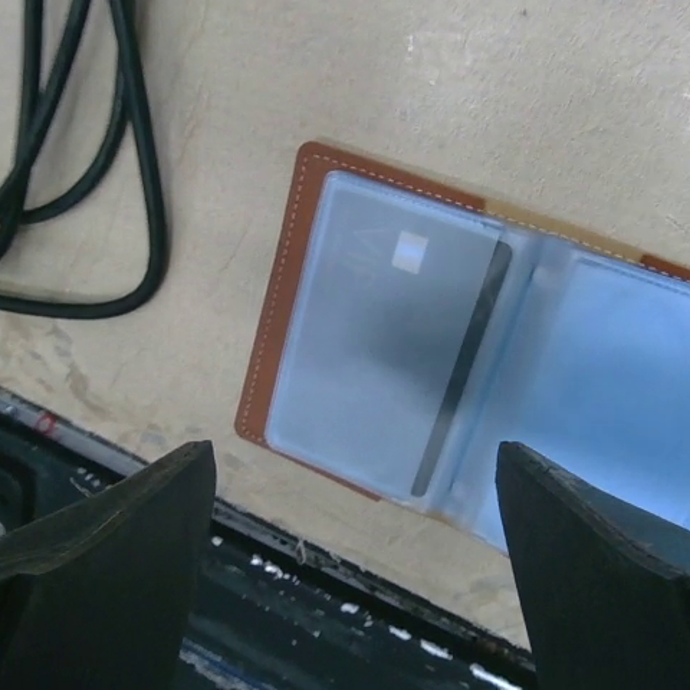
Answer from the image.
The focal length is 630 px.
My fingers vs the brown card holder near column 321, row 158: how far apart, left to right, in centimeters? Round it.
1 cm to the left
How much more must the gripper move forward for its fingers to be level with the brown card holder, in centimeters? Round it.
About 9 cm
